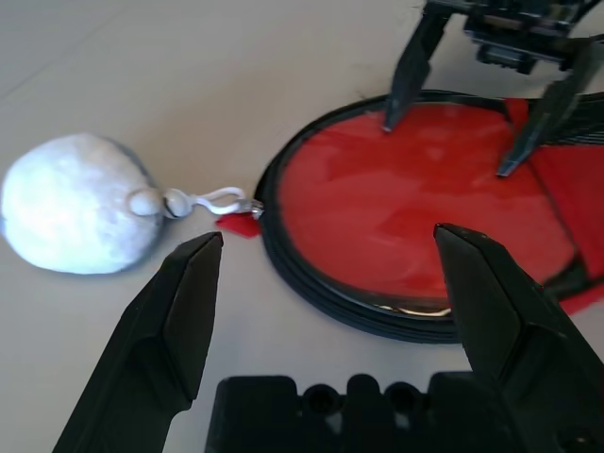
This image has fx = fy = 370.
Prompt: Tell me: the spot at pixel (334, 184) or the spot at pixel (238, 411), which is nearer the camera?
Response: the spot at pixel (238, 411)

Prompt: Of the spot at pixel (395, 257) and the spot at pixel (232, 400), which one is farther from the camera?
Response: the spot at pixel (395, 257)

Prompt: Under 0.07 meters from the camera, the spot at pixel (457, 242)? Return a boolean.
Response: false

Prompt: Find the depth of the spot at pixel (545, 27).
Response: about 0.199 meters

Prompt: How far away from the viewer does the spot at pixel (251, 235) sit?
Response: about 0.222 meters

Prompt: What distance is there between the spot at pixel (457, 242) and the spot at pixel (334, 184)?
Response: about 0.123 meters

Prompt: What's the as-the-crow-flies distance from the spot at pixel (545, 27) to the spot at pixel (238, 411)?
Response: about 0.240 meters

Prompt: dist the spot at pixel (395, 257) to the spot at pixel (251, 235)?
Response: about 0.084 meters

